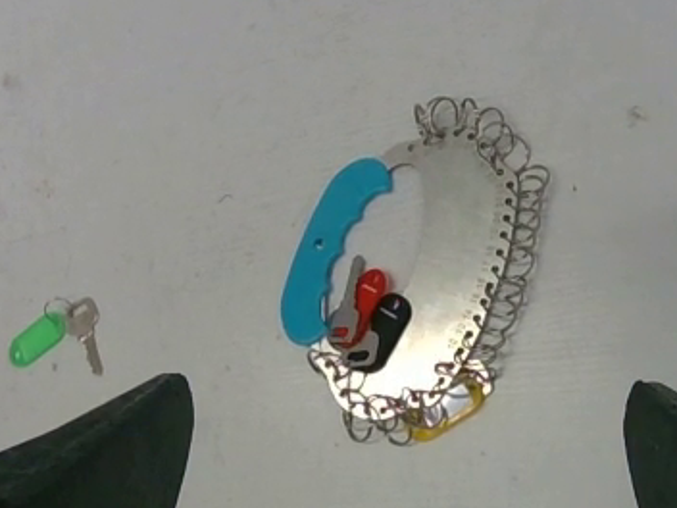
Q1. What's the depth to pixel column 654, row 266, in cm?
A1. Approximately 37.2 centimeters

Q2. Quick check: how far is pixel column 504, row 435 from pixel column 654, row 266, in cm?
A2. Approximately 11.7 centimeters

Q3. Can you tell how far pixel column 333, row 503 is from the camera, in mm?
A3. Approximately 417 millimeters

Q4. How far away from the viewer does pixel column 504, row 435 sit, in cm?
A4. Approximately 38.6 centimeters

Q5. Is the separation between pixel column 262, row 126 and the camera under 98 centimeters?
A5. Yes

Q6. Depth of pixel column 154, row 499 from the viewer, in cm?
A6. Approximately 12.7 centimeters

